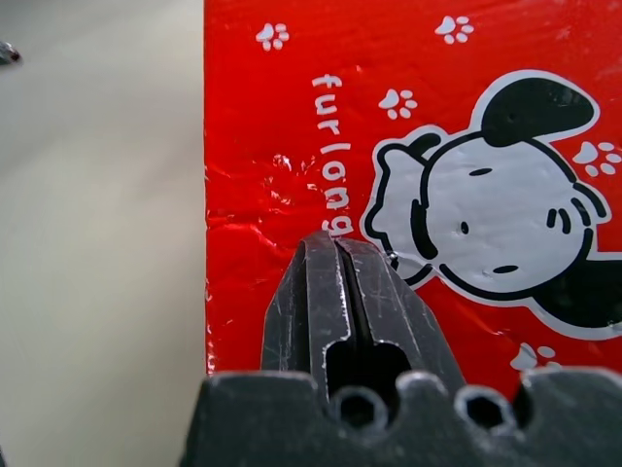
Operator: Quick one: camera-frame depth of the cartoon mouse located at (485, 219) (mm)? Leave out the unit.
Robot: 110
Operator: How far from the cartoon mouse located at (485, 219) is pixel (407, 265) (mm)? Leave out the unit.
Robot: 26
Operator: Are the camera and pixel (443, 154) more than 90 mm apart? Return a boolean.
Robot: true
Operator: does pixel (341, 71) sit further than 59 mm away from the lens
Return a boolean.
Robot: true
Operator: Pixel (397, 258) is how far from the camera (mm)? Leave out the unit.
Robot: 112
